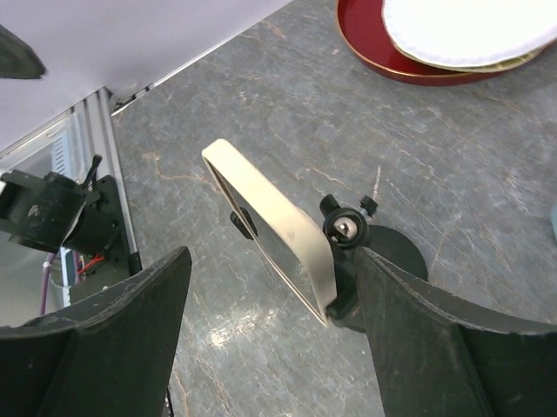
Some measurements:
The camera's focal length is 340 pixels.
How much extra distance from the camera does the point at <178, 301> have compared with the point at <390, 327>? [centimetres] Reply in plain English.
I'd say 2.7 cm.
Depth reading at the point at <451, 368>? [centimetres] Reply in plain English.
6.8 cm or so.
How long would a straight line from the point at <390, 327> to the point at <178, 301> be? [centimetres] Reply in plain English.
It's about 7.8 cm.
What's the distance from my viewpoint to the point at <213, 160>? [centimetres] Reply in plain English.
The point at <213, 160> sits about 14.0 cm away.
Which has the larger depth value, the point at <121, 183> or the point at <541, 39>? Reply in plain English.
I'd go with the point at <121, 183>.
